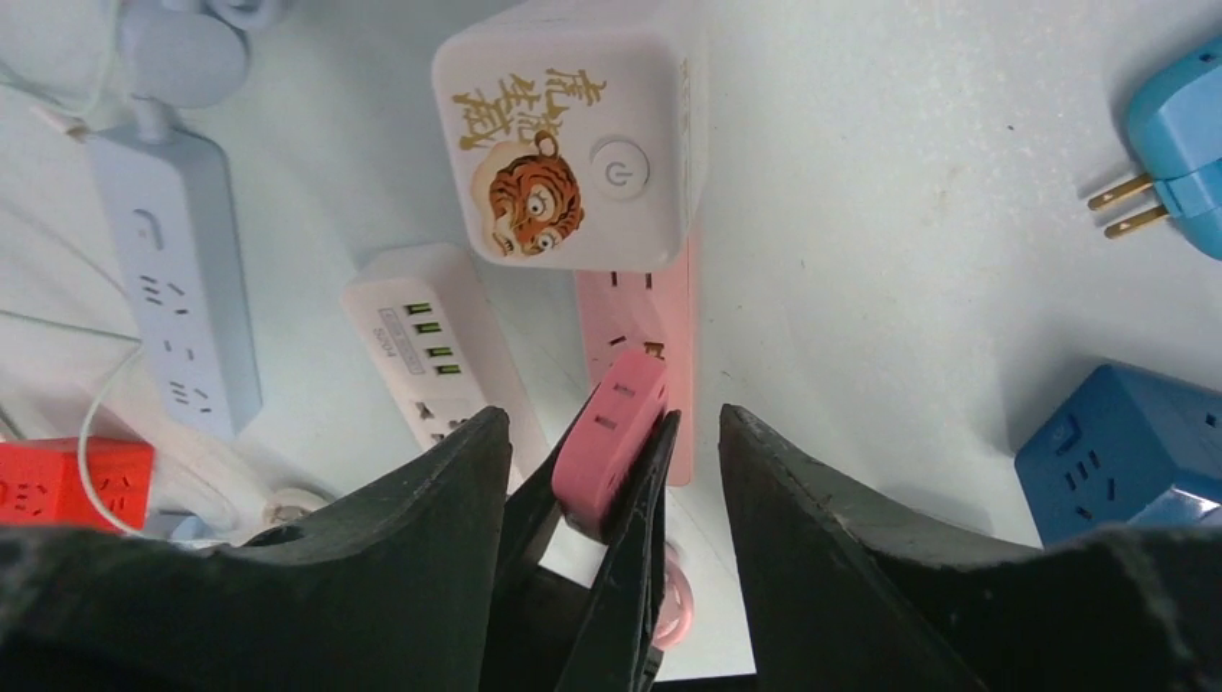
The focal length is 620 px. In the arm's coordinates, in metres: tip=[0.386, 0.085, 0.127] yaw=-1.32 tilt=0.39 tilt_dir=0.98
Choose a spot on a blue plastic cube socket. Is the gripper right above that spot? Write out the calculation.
Blue plastic cube socket: pixel (1117, 462)
Going straight down, the gripper lands at: (677, 270)
Offset right in the picture ≈ 0.154 m
Offset up in the picture ≈ -0.050 m
Picture right, in the arm's axes = (cos(yaw), sin(yaw)) = (cos(-1.32), sin(-1.32)) = (0.248, -0.969)
Picture up, in the arm's axes = (-sin(yaw), cos(yaw)) = (0.969, 0.248)
Move = offset right × picture right + offset up × picture up = 0.154 × (0.248, -0.969) + (-0.050) × (0.969, 0.248) = (-0.010, -0.162) m
New position = tip + move = (0.386, 0.085) + (-0.010, -0.162) = (0.376, -0.077) m
Length of the move = √((-0.010)² + (-0.162)²) = 0.162 m
Lined up (within 0.02 m)? 0.162 ≥ 0.02, so no
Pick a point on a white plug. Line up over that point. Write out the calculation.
White plug: pixel (571, 90)
Going straight down, the gripper lands at: (677, 270)
Offset right in the picture ≈ -0.016 m
Offset up in the picture ≈ 0.070 m
Picture right, in the arm's axes = (cos(yaw), sin(yaw)) = (cos(-1.32), sin(-1.32)) = (0.248, -0.969)
Picture up, in the arm's axes = (-sin(yaw), cos(yaw)) = (0.969, 0.248)
Move = offset right × picture right + offset up × picture up = -0.016 × (0.248, -0.969) + 0.070 × (0.969, 0.248) = (0.064, 0.033) m
New position = tip + move = (0.386, 0.085) + (0.064, 0.033) = (0.450, 0.118) m
Length of the move = √(0.064² + 0.033²) = 0.072 m
Already lined up (within 0.02 m)? 0.072 ≥ 0.02, so no
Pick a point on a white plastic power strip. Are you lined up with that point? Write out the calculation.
White plastic power strip: pixel (418, 309)
Going straight down, the gripper lands at: (677, 270)
Offset right in the picture ≈ -0.106 m
Offset up in the picture ≈ -0.032 m
Picture right, in the arm's axes = (cos(yaw), sin(yaw)) = (cos(-1.32), sin(-1.32)) = (0.248, -0.969)
Picture up, in the arm's axes = (-sin(yaw), cos(yaw)) = (0.969, 0.248)
Move = offset right × picture right + offset up × picture up = -0.106 × (0.248, -0.969) + (-0.032) × (0.969, 0.248) = (-0.057, 0.095) m
New position = tip + move = (0.386, 0.085) + (-0.057, 0.095) = (0.329, 0.180) m
Length of the move = √((-0.057)² + 0.095²) = 0.111 m
Lined up (within 0.02 m)? 0.111 ≥ 0.02, so no
